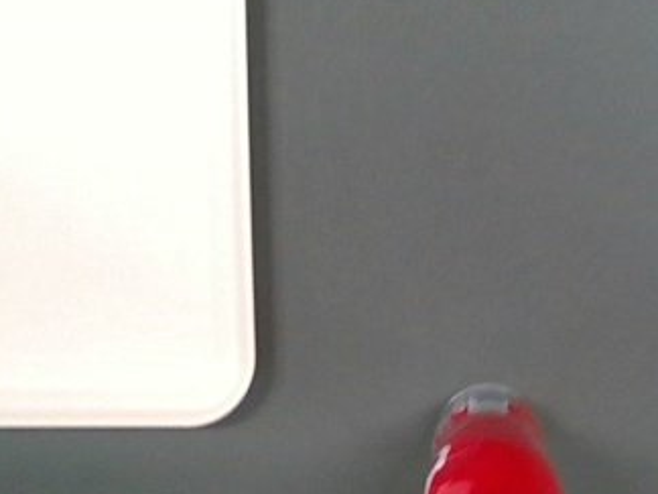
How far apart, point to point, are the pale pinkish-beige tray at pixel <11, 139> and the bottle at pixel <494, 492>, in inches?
11.5 in
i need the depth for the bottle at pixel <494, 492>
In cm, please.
25.9 cm
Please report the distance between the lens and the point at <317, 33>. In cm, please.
38.9 cm
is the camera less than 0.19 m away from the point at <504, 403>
no
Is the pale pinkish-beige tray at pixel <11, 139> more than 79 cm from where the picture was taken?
no
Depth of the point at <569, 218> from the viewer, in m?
0.373 m
